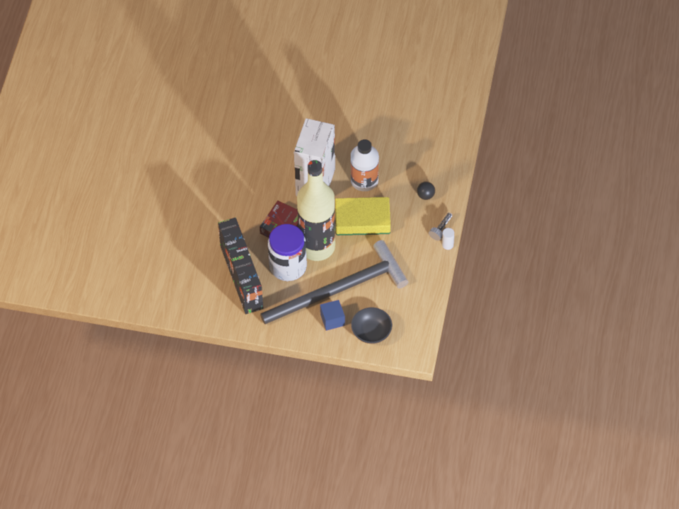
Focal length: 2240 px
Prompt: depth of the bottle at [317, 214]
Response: 4.54 m.

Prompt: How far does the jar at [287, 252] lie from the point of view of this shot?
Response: 4.58 m.

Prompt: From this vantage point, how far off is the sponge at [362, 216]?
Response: 4.71 m.

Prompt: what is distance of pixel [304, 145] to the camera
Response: 4.64 m.

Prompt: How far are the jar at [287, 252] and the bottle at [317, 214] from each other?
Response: 0.10 m.

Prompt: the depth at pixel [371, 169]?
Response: 4.72 m.

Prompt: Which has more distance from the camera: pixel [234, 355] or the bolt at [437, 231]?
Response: Pixel [234, 355].

